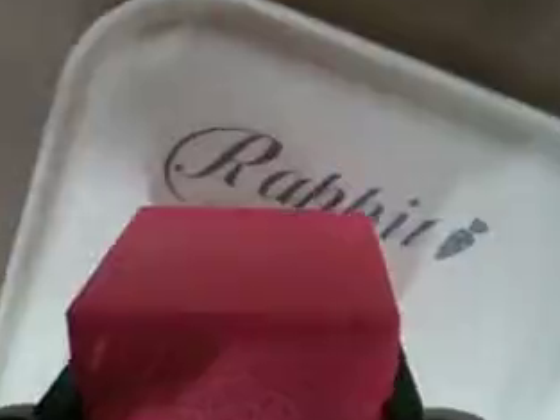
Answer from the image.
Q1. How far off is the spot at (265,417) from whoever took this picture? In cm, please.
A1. 13.4 centimetres

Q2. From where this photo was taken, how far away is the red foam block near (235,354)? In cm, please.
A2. 13.0 centimetres

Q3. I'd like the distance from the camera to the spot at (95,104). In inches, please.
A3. 6.7 inches

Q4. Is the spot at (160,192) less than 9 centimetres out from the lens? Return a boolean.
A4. False

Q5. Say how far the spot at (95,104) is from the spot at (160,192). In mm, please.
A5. 29 millimetres

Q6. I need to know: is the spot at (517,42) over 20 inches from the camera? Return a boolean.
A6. False

